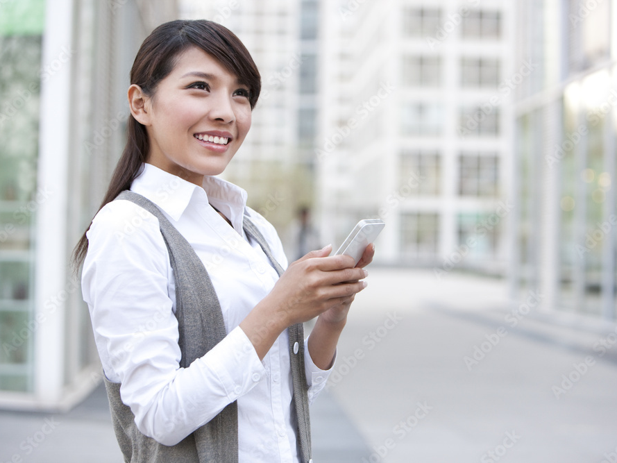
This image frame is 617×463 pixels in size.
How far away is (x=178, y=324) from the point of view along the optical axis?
120 cm

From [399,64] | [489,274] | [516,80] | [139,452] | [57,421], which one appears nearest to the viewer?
[139,452]

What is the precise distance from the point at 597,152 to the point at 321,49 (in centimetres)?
6820

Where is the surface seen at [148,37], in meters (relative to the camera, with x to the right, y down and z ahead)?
(-0.32, -0.39, 1.37)

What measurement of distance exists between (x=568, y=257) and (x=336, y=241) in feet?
150

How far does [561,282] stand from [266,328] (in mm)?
12504

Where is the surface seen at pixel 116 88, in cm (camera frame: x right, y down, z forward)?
(-216, -161, 765)

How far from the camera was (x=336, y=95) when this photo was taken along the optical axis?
73571 millimetres

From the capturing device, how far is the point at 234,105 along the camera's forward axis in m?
1.38

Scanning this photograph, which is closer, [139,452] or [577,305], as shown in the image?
[139,452]

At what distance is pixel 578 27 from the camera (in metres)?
12.2

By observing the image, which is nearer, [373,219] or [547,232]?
[373,219]

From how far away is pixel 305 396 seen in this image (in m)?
1.47

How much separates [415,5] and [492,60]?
5.96 meters

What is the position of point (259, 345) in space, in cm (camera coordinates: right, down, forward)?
(-8, 19, 117)

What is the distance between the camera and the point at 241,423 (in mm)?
1310

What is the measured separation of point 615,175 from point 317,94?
7065 centimetres

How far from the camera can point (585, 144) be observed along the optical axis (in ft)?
39.1

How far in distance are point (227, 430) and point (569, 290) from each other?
1210 centimetres

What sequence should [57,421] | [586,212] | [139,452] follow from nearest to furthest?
[139,452] < [57,421] < [586,212]

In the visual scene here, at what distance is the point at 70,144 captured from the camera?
566cm

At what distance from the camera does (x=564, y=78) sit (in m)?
13.0

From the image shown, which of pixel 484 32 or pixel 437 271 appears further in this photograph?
pixel 484 32
